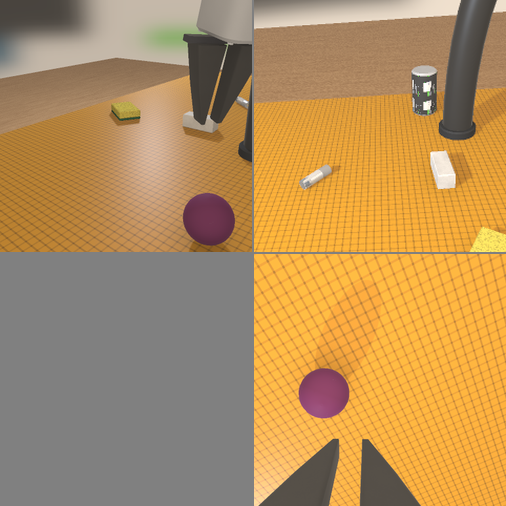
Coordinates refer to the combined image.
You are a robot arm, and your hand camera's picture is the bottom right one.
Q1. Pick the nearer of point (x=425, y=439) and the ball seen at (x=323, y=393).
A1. the ball seen at (x=323, y=393)

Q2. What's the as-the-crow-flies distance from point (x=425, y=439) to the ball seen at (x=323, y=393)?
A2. 20.7 cm

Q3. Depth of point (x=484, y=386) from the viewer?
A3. 37.2 cm

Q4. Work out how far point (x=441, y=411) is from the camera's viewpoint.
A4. 37.9 cm

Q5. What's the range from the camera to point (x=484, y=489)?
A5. 45.8 cm

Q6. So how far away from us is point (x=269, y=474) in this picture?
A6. 38.4 cm

